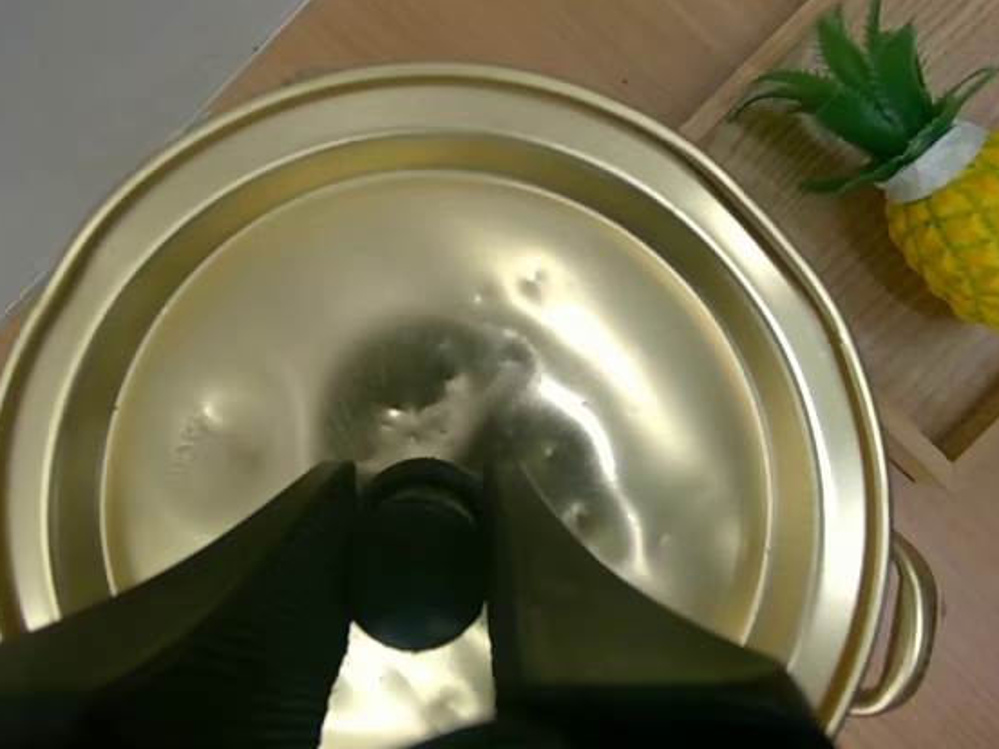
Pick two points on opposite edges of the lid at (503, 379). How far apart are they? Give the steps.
Actual size ≈ 15.8 cm
Edges: (26, 329), (871, 419)
Apparent size = √((871 - 26)² + (419 - 329)²) = 850 px
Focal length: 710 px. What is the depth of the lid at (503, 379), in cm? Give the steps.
Distance = focal length · actual size / apparent size = 710 · 15.8 / 850 = 13.2 cm
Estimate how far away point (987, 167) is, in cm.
21.5
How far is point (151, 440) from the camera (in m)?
0.142
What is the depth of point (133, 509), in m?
0.143
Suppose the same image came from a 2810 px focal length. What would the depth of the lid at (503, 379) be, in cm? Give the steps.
Distance = focal length · actual size / apparent size = 2810 · 15.8 / 850 = 52.2 cm
